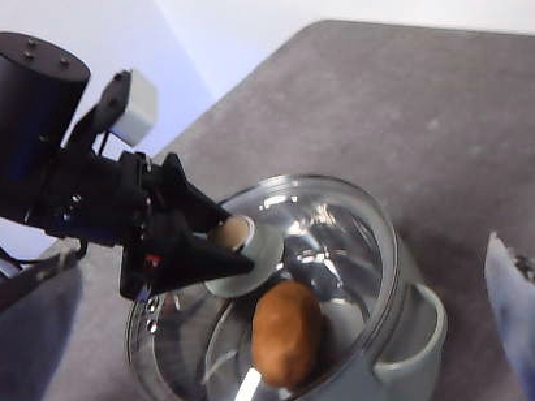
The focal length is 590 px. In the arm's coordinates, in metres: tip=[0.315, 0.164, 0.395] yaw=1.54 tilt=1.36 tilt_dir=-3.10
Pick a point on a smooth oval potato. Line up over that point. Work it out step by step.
Smooth oval potato: pixel (288, 331)
Going straight down, the gripper lands: below the image
Error right in the image ≈ -0.086 m
Error up in the image ≈ 0.188 m
Image right, in the arm's axes = (cos(yaw), sin(yaw)) = (cos(1.54), sin(1.54)) = (0.031, 1.000)
Image up, in the arm's axes = (-sin(yaw), cos(yaw)) = (-1.000, 0.031)
Move = error right × image right + error up × image up = -0.086 × (0.031, 1.000) + 0.188 × (-1.000, 0.031) = (-0.191, -0.080) m
Target = tip + move = (0.315, 0.164) + (-0.191, -0.080) = (0.124, 0.084) m
Length of the move = √((-0.191)² + (-0.080)²) = 0.207 m
Already lined up (within 0.02 m)? 0.207 ≥ 0.02, so no
